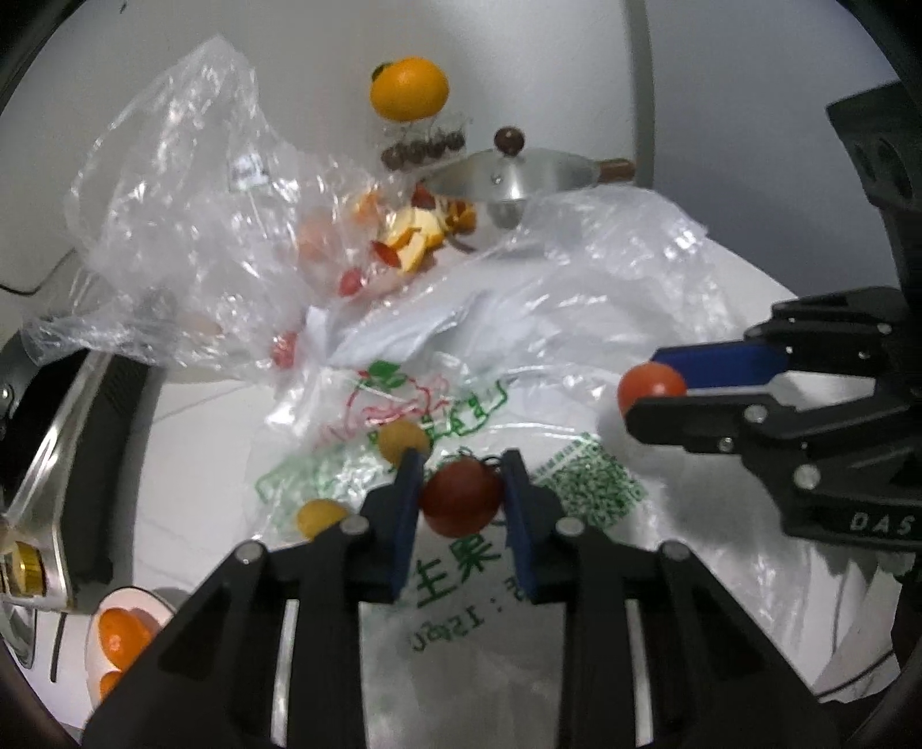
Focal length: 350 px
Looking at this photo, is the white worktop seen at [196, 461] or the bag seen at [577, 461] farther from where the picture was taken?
the white worktop
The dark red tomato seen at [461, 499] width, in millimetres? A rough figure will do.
roughly 30 millimeters
